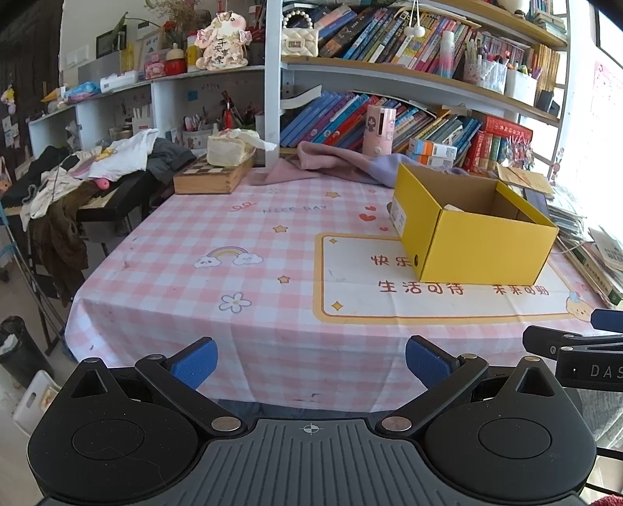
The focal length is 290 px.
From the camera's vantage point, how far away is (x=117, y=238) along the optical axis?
1.045 m

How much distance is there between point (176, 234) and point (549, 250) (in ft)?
2.113

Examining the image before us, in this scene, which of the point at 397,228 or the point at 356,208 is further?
the point at 356,208

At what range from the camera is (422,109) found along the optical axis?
73.9 centimetres

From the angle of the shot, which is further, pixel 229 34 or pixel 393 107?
pixel 393 107

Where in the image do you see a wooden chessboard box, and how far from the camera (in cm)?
[212,176], 60.6 cm

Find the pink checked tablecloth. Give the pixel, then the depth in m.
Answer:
(249,248), 0.452 m

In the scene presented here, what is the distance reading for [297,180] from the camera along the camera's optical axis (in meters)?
0.716

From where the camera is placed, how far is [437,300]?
0.374m

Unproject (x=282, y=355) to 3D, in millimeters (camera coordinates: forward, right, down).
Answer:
(345, -38, 106)

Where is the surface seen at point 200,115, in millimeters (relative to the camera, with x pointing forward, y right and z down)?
(931, -424, -580)

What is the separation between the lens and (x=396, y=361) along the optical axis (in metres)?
0.338

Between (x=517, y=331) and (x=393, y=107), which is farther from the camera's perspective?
(x=393, y=107)

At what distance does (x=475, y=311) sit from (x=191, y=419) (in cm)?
39.2

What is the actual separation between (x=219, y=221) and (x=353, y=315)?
31.9 centimetres

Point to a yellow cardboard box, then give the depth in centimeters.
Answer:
(483,248), 36.4 centimeters

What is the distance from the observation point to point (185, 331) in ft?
1.105

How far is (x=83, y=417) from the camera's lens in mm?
50

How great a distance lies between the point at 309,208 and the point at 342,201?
83mm

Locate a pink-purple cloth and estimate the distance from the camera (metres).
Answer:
(335, 161), 0.710 metres

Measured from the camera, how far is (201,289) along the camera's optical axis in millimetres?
368
